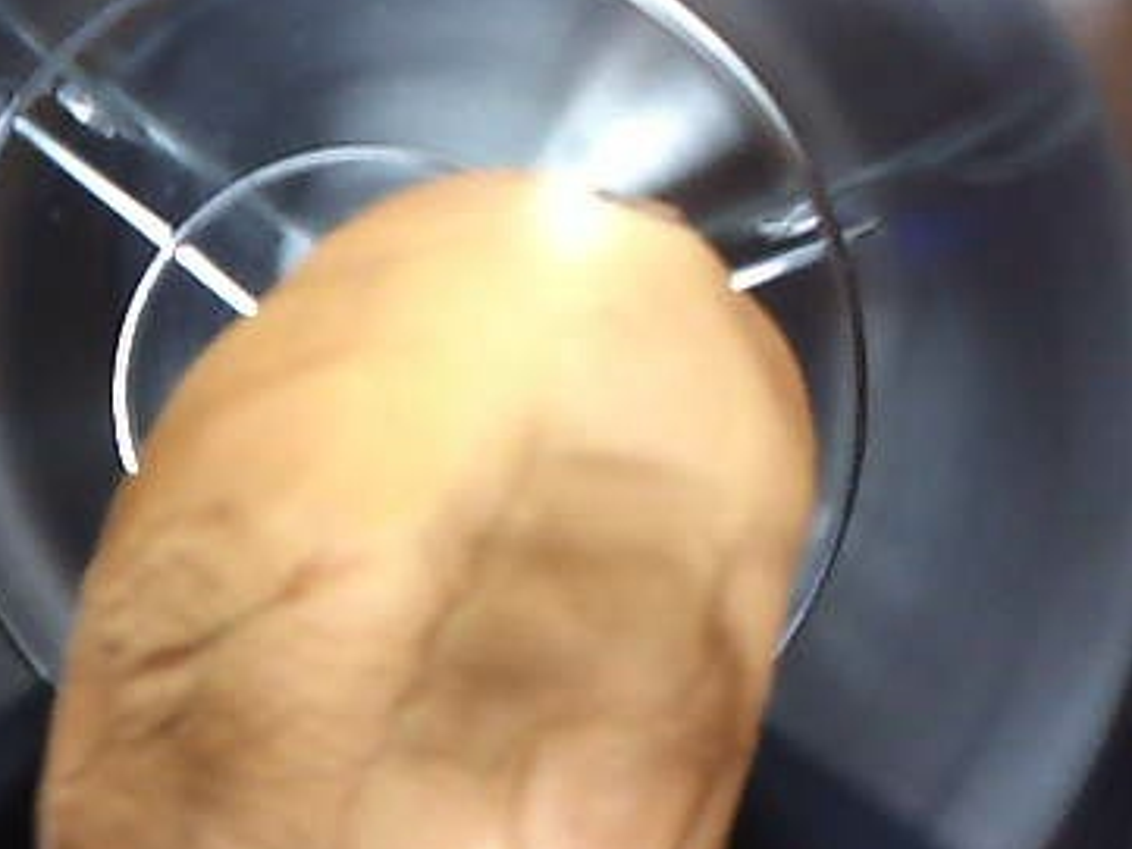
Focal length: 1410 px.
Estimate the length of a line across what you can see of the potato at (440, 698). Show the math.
Actual size ≈ 4.4 cm
Endpoints: (79, 610), (746, 773)
Size in the image = sqrt((746 - 79)^2 + (773 - 610)^2) = 687 px
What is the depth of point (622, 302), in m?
0.087
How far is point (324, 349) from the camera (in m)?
0.088
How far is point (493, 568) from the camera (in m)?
0.082
